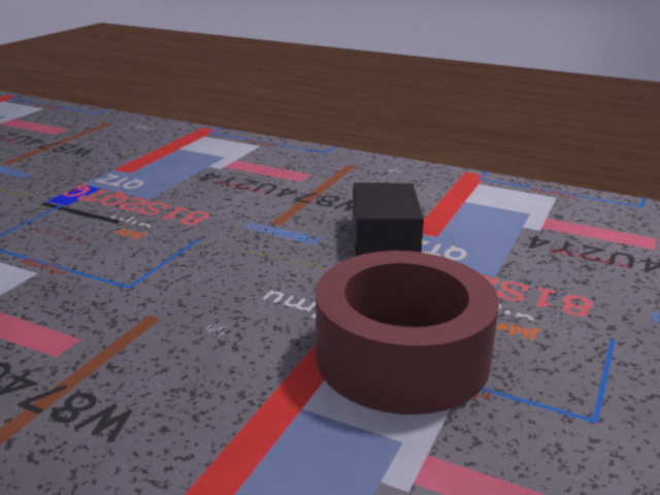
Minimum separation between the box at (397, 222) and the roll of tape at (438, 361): 7.7 cm
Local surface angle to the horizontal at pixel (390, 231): 90 deg
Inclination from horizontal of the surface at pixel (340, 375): 90 deg
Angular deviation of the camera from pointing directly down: 63 deg
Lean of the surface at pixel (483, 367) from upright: 1 deg
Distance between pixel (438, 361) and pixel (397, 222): 18.7 cm
